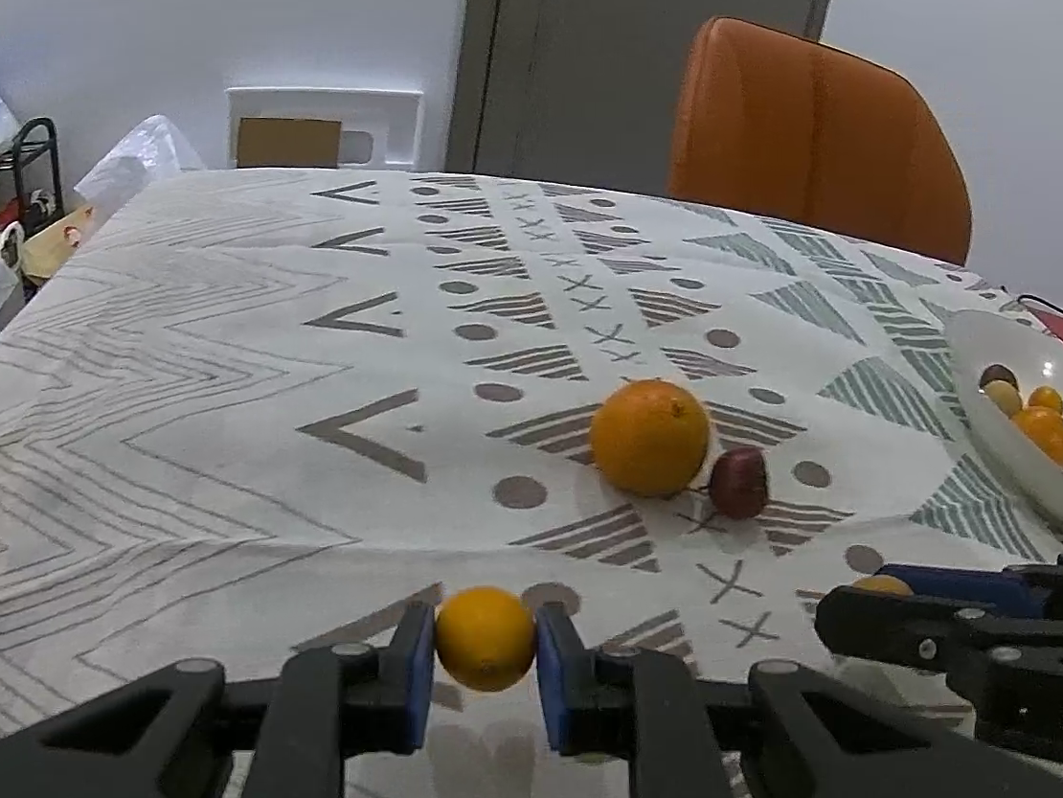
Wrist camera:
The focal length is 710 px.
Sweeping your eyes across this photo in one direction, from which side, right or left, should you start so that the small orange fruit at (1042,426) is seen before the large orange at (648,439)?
right
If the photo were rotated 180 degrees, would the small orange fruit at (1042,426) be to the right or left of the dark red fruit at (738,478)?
left
